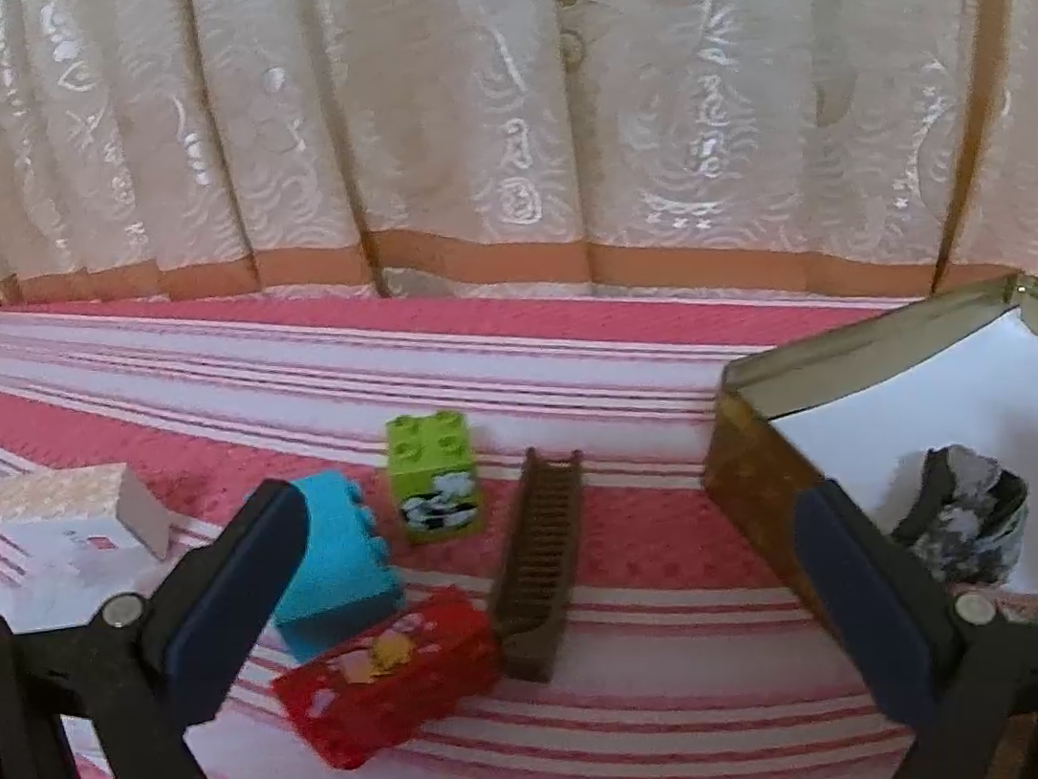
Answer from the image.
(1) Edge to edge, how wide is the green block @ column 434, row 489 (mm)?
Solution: Approximately 32mm
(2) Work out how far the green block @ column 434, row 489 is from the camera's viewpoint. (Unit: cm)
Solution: Approximately 19.7cm
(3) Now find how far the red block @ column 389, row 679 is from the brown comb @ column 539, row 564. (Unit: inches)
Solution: Approximately 2.8in
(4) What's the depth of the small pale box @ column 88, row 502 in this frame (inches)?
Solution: Approximately 6.3in
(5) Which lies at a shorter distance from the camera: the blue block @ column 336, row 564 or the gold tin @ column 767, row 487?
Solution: The blue block
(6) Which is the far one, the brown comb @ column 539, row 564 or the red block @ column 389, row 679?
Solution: The brown comb
